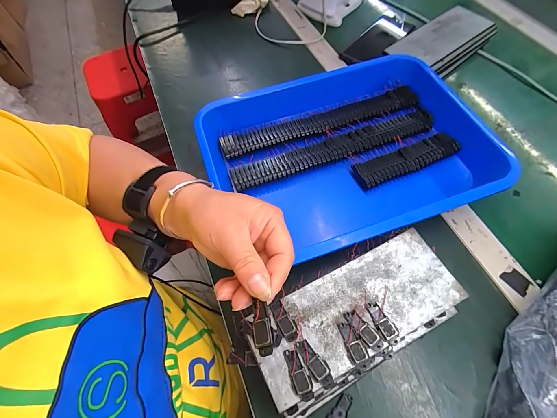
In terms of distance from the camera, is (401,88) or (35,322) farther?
(401,88)

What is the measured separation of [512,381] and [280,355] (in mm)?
225

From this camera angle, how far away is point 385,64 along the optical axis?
0.425m

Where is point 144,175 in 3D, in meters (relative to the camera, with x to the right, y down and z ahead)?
(-0.135, -0.034, 0.280)

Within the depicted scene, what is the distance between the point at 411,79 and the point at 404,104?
0.170 ft

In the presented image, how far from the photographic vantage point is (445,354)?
288 millimetres

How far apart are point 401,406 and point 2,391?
307 mm

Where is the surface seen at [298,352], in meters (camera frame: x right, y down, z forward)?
(0.018, 0.126, 0.244)

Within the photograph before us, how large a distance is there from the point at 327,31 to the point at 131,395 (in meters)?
0.661

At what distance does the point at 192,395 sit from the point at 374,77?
49.0 cm

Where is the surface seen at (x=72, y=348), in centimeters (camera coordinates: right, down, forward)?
(-14.2, 9.6, 19.2)

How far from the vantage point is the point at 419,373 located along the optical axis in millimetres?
277

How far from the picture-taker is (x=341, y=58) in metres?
0.514

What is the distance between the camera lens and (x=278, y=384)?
0.766ft

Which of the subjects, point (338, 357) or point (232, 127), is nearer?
point (338, 357)

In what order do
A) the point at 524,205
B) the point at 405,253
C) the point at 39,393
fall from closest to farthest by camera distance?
the point at 39,393 < the point at 405,253 < the point at 524,205

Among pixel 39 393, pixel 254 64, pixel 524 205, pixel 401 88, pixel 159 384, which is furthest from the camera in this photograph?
pixel 254 64

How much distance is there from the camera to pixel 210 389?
0.298m

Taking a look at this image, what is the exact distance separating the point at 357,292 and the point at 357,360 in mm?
58

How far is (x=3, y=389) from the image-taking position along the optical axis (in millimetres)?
161

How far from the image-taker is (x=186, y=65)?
0.539 metres

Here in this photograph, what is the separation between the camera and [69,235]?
8.91 inches

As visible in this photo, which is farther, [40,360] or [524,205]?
[524,205]
